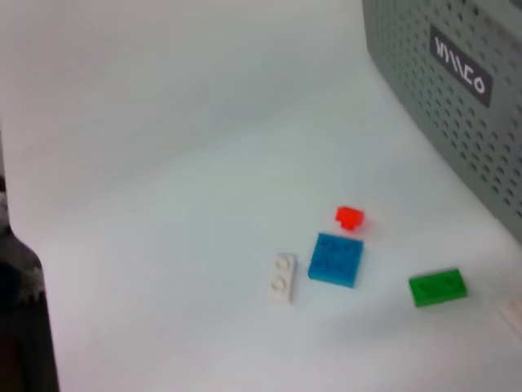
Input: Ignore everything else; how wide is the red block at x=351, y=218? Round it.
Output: For the red block at x=351, y=218, the width is 2cm.
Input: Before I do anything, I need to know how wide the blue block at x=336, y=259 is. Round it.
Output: To fit around the blue block at x=336, y=259, the fingers should spread 3cm.
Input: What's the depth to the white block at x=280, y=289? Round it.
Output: From the viewpoint of this photo, the white block at x=280, y=289 is 34cm away.
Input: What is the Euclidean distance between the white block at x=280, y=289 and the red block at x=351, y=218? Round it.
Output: The estimated distance from the red block at x=351, y=218 to the white block at x=280, y=289 is 7cm.
